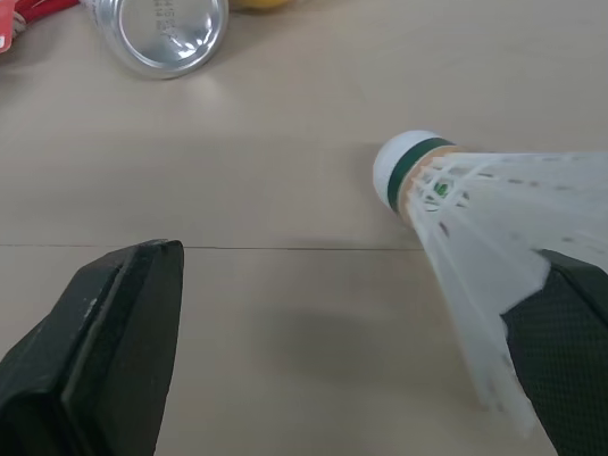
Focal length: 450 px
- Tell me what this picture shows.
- A white shuttlecock lies by the right finger of a dark gripper above a beige surface, with a silver can and parts of red and yellow objects at the top edge.
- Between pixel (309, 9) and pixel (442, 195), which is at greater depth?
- pixel (309, 9)
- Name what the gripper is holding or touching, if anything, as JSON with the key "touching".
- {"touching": "shuttlecock"}
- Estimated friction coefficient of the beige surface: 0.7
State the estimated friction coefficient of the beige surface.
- The estimated friction coefficient of the beige surface is 0.7.
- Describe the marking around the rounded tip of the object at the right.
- A dark green band runs around the white rounded tip.
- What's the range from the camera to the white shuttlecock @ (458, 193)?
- roughly 10.8 cm
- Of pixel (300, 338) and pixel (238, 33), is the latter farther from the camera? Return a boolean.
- true
